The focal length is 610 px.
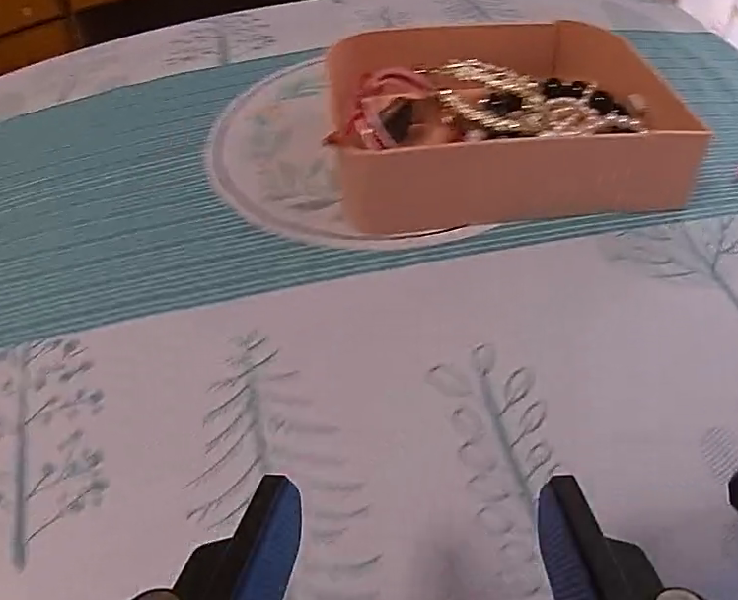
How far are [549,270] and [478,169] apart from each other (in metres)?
0.053

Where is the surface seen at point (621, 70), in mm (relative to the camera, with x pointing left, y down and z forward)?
(-141, -133, 309)

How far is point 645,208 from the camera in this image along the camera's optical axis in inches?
10.74

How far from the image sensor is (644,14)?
451 mm

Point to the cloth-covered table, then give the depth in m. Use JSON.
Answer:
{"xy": [142, 316], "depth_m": 0.246}

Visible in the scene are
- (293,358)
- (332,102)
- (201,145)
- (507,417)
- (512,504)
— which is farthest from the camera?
(201,145)

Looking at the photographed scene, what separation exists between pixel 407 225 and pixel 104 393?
0.148 m

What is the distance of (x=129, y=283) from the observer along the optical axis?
26.0 cm

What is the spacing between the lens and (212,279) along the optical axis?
258 mm

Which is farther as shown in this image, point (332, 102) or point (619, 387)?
point (332, 102)

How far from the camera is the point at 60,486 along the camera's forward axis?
19.5 cm

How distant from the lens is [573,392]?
0.210m

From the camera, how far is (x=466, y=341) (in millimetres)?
228

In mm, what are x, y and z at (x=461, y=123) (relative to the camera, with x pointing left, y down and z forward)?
(-46, -90, 298)

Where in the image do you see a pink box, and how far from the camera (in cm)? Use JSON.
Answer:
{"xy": [517, 187], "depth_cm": 25.7}

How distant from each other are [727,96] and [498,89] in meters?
0.182

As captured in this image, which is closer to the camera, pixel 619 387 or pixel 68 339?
pixel 619 387

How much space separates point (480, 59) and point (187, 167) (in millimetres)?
179

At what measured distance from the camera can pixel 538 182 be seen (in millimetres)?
255
